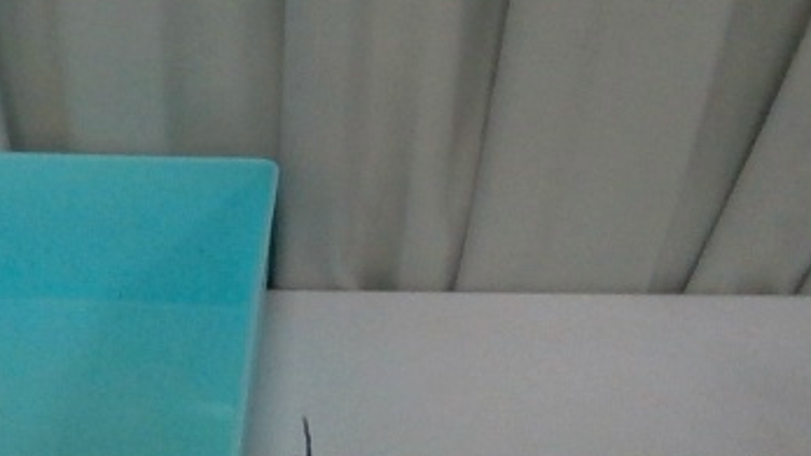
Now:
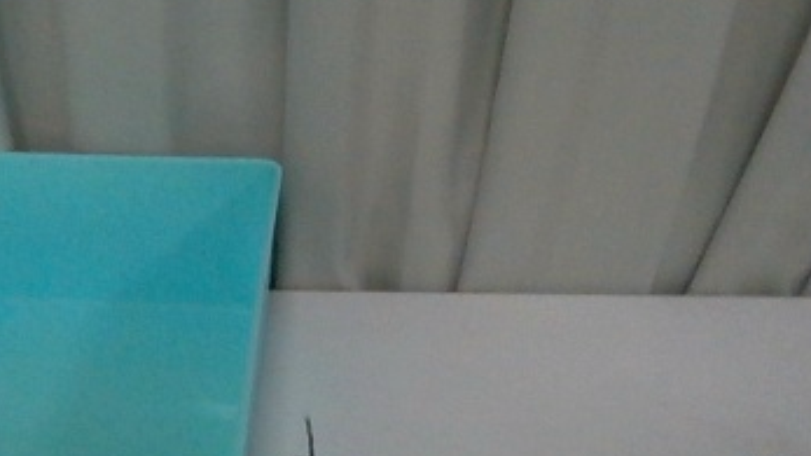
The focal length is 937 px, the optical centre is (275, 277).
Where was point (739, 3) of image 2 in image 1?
[736, 1]
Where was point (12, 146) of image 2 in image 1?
[9, 146]
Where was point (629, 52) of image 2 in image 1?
[626, 50]
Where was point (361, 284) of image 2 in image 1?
[358, 283]
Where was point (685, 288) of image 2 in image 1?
[683, 287]
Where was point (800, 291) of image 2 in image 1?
[798, 289]
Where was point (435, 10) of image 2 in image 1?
[432, 9]
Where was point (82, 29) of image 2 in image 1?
[79, 29]
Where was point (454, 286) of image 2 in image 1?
[451, 285]
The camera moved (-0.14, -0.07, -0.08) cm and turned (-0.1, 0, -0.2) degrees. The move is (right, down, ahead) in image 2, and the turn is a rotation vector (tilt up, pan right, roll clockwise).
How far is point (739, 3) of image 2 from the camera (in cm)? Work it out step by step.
In image 1: (736, 1)
Lens distortion: small
With the camera's turn undone = (736, 1) rotated by (0.1, 0, 0.2) degrees = (737, 1)
Disparity in x = 737 − 739 = -2 px, too small to triangulate
Depth ≈ 50.5 cm
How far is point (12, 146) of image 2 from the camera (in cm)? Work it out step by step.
In image 1: (9, 146)
Lens distortion: small
With the camera's turn undone = (9, 146) rotated by (0.1, 0, 0.2) degrees = (9, 143)
Disparity in x = 9 − 12 = -3 px, too small to triangulate
Depth ≈ 57.1 cm
